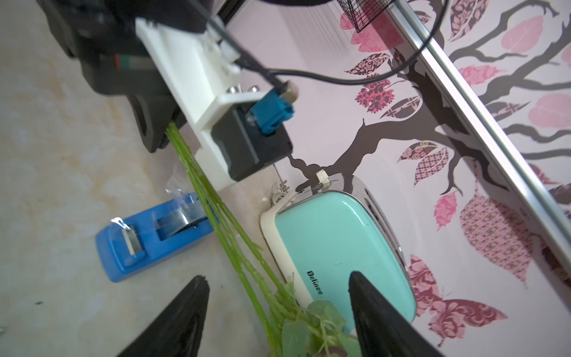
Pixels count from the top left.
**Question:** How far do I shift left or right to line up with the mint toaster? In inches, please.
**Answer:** 3 to the right

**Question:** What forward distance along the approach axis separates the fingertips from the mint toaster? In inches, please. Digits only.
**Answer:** 8

